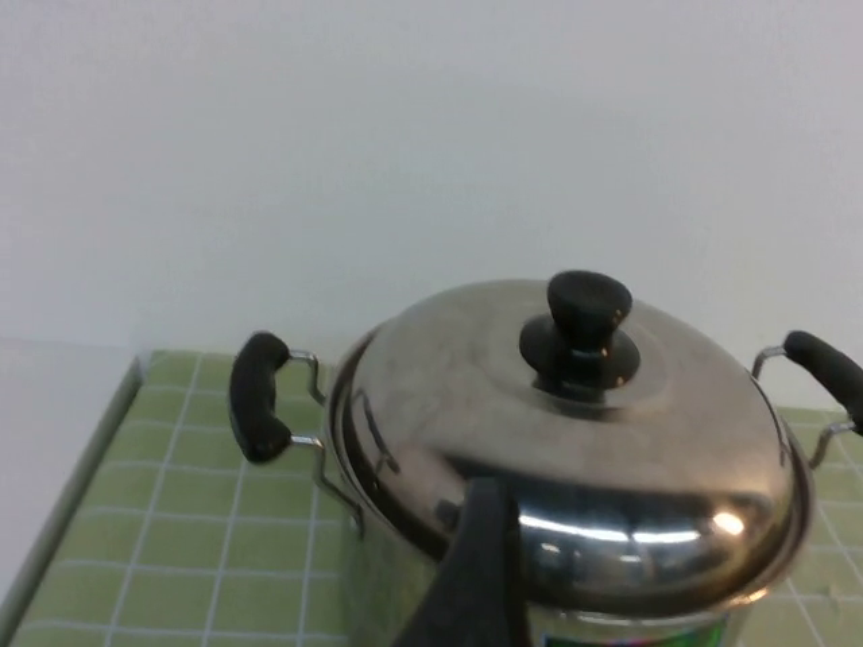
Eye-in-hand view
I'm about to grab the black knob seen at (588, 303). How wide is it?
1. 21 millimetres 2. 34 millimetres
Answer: 2
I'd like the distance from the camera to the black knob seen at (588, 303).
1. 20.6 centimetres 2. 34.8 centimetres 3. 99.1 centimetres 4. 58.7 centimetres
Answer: 2
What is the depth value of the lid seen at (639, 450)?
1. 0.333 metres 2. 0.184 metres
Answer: 1
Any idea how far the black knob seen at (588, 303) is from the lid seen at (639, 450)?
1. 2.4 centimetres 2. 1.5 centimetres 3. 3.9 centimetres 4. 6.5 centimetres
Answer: 4
